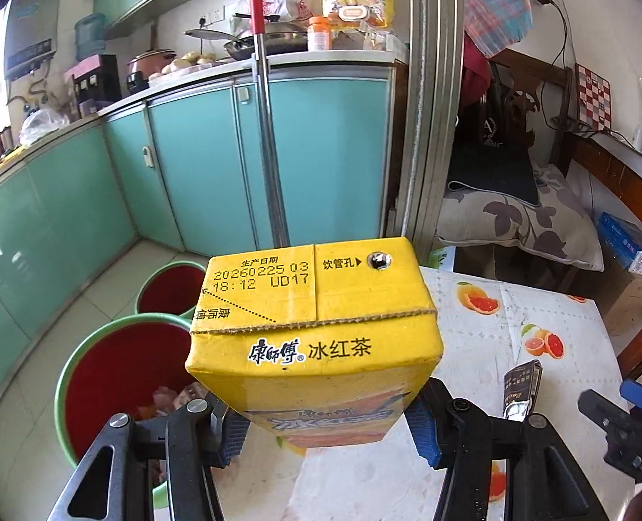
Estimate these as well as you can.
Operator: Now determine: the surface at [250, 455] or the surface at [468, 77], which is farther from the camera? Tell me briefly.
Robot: The surface at [468, 77] lies farther out.
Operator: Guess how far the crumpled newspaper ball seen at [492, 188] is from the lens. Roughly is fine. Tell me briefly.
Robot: I don't see a crumpled newspaper ball.
